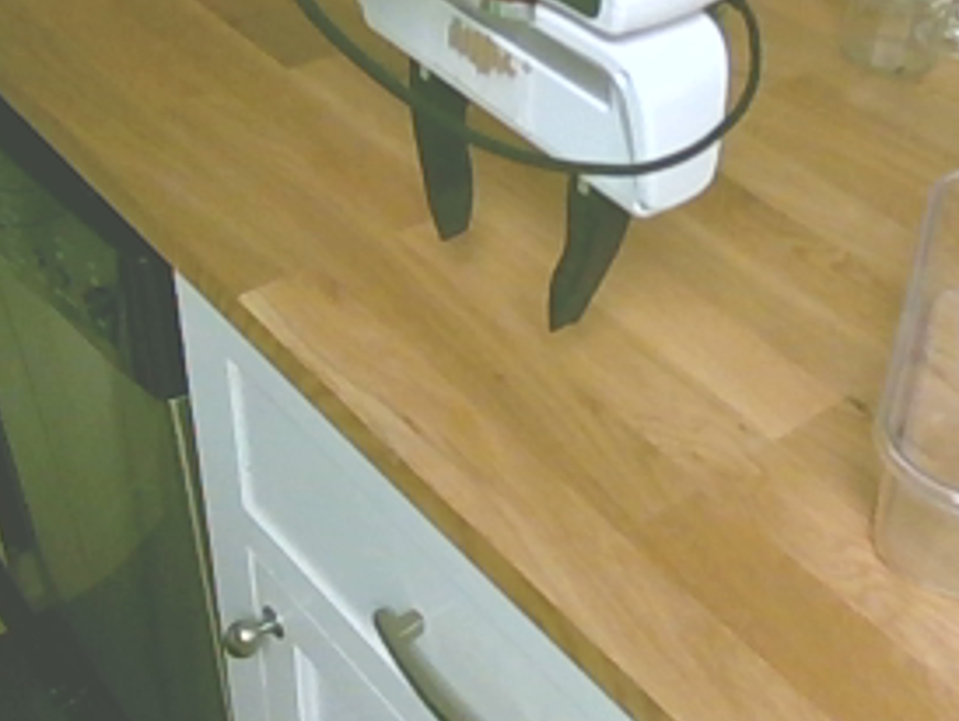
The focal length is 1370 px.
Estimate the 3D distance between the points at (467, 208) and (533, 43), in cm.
14.0
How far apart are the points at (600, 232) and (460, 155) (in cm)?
9.9
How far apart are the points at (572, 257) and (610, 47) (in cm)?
12.3
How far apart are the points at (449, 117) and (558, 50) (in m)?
0.10
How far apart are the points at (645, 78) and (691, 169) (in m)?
0.05
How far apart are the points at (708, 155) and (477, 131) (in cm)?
15.3
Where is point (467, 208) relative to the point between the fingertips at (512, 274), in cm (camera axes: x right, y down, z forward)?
-2.4, -3.3, 1.4
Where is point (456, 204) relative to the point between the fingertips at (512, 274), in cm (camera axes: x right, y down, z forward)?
-2.8, -3.4, 0.7
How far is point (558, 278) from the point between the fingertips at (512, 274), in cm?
5.3
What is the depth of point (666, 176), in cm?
53.1
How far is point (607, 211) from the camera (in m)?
0.59
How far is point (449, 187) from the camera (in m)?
0.66
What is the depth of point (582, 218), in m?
0.59
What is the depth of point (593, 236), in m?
0.59
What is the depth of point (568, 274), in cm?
60.9
